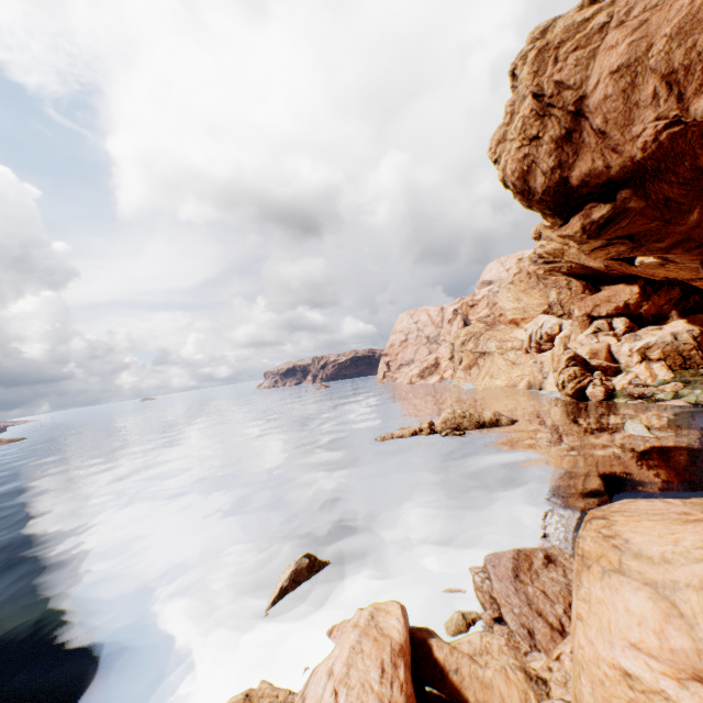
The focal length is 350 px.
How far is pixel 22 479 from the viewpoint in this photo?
53.2 meters

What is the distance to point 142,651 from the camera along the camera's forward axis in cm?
1455

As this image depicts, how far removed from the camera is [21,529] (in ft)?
102

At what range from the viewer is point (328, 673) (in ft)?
17.8

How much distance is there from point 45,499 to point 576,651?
53275 mm

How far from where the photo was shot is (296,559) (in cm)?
1844

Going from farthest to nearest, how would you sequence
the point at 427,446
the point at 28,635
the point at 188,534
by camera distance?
the point at 427,446, the point at 188,534, the point at 28,635

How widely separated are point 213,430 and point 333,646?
225 ft

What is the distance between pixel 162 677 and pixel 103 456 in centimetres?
6212

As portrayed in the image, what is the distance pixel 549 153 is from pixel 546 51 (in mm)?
6948

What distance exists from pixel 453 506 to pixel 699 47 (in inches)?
1151

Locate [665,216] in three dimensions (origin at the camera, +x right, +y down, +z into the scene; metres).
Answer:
(22.37, -9.60, 25.08)

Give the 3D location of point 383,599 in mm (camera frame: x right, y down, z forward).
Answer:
(1429, 10923, 15500)

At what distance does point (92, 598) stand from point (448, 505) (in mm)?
21206

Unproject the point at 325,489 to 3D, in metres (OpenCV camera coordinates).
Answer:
(-2.21, 11.80, 30.08)

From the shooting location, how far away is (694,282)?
4256cm

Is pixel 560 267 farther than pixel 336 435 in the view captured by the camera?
Yes

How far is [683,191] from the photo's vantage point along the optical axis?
23156mm

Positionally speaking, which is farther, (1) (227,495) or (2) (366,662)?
(1) (227,495)

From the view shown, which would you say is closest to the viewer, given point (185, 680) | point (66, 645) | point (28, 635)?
point (185, 680)

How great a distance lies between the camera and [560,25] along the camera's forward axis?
34156mm

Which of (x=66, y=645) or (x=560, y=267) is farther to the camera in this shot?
(x=560, y=267)

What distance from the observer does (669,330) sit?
4847 cm
